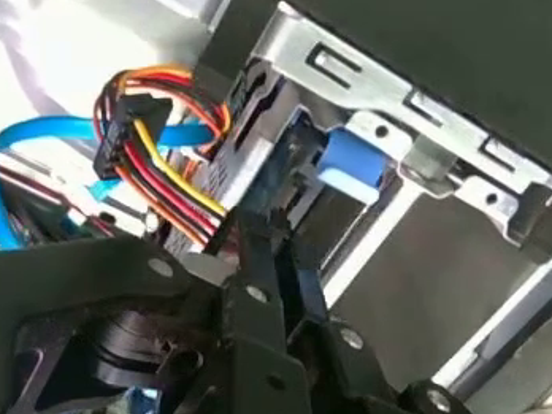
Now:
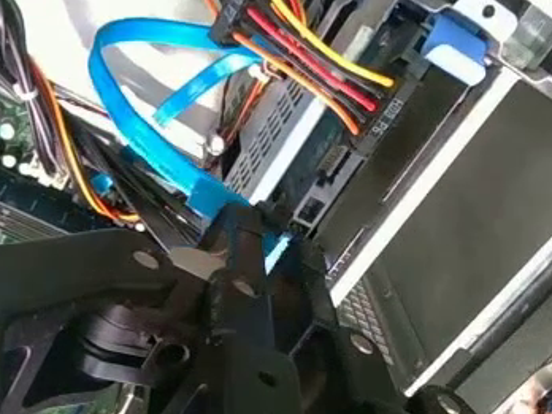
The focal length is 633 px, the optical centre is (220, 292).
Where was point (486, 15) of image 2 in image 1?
[379, 134]
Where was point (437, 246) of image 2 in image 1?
[378, 321]
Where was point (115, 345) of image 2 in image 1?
moved
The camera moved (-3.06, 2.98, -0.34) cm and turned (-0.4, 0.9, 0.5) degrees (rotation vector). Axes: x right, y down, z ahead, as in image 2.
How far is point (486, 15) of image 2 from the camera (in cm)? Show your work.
In image 1: (379, 134)
Lens distortion: small
With the camera's turn undone = (379, 134) rotated by (0.4, -0.9, -0.5) degrees = (367, 129)
Disparity in x = 367 - 486 = -119 px
Pixels from centre = 367 - 220 = 147 px
Depth = (focal length × move right - pixels from centre × move ahead) / disparity = (633 × (-3.06) - 147 × (-0.34)) / (-119) = (-1936.98 - (-49.98)) / (-119) = -1887 / (-119) = 15.9 cm
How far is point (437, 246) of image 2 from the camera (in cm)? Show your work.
In image 1: (378, 321)
Lens distortion: small
With the camera's turn undone = (378, 321) rotated by (0.4, -0.9, -0.5) degrees = (368, 315)
Disparity in x = 368 - 437 = -69 px
Pixels from centre = 368 - 220 = 148 px
Depth = (focal length × move right - pixels from centre × move ahead) / disparity = (633 × (-3.06) - 148 × (-0.34)) / (-69) = (-1936.98 - (-50.32)) / (-69) = -1886.66 / (-69) = 27.3 cm
